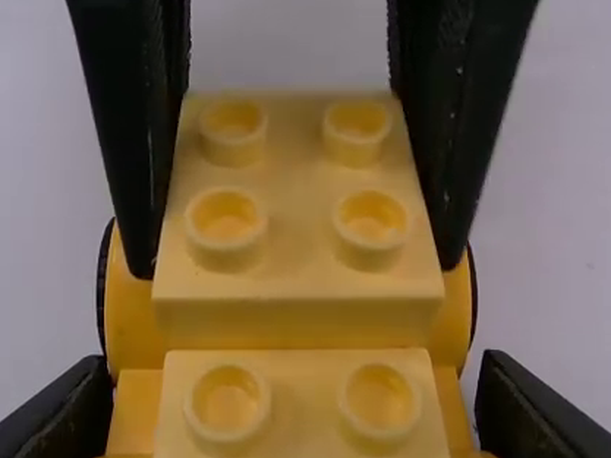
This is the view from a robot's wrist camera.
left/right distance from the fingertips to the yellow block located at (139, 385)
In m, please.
0.024 m to the left, roughly.
